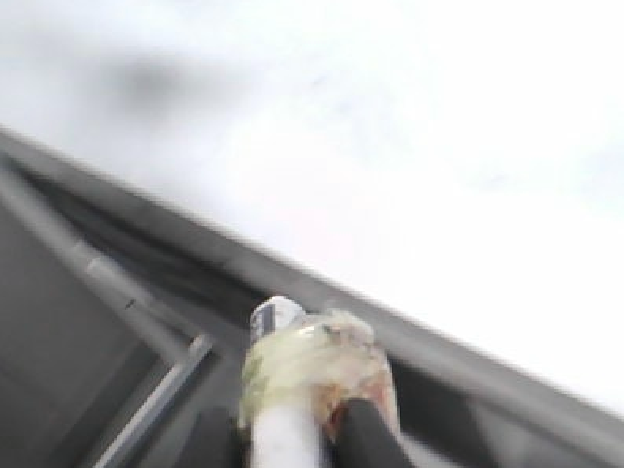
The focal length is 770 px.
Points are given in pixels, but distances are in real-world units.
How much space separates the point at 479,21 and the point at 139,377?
126.0cm

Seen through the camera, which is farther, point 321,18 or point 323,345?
point 321,18

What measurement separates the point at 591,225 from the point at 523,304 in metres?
0.042

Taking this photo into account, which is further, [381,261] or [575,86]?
[381,261]

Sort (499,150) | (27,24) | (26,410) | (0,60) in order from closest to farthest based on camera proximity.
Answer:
(499,150)
(27,24)
(0,60)
(26,410)

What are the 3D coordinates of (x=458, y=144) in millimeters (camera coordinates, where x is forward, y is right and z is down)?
(296, 55, -34)

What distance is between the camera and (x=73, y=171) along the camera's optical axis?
0.500 meters

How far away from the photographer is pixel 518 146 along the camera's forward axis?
0.279 metres

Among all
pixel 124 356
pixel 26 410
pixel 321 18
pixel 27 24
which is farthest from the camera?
pixel 124 356

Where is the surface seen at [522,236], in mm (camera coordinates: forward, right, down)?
(286, 77, 1)

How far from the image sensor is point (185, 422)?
1.426m

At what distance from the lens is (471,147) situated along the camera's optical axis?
292 millimetres

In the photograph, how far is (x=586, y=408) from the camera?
0.932 feet

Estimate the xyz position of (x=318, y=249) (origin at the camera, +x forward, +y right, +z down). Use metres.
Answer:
(0.362, 0.003, 0.007)

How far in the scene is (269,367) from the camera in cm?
11.9

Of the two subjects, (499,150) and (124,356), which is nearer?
(499,150)

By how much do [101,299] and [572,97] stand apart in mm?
1152

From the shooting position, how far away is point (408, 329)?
333mm

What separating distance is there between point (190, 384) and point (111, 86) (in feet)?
3.494

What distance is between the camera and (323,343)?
0.123 m

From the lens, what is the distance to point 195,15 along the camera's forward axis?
1.266 ft

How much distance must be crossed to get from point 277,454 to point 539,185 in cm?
20.4

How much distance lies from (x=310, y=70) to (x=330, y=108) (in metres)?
0.019
